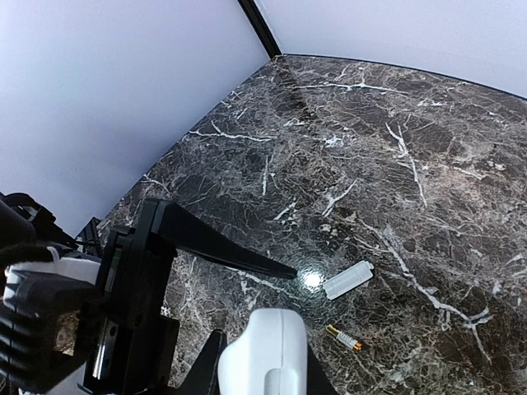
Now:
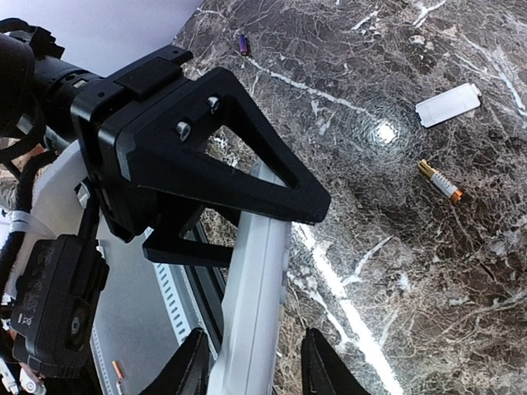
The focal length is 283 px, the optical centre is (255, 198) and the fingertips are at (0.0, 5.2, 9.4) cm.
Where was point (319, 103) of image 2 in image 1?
[247, 283]
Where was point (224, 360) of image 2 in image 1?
out of view
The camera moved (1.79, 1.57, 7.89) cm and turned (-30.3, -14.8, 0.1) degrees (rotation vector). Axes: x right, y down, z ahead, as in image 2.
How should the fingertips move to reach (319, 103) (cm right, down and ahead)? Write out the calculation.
Match in image 1: (247, 283)
Lens distortion: too large to triangulate
Estimated depth ≈ 27.9 cm
Right of the camera ≈ 6.7 cm
Down from the camera ≈ -9.9 cm
From the fingertips = (right, down, depth) − fingertips = (6.7, -9.9, 27.9) − (0.0, 5.2, 9.4) = (6.7, -15.1, 18.5) cm
Between the fingers? no
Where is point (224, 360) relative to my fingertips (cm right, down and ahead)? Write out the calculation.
Match in image 1: out of view, so can't triangulate
Estimated depth ≈ 8.0 cm
Right of the camera ≈ -1.0 cm
Down from the camera ≈ 5.2 cm
From the fingertips = (right, down, depth) − fingertips = (-1.0, 5.2, 8.0) − (0.0, 5.2, 9.4) = (-1.0, 0.0, -1.4) cm
Between the fingers? yes
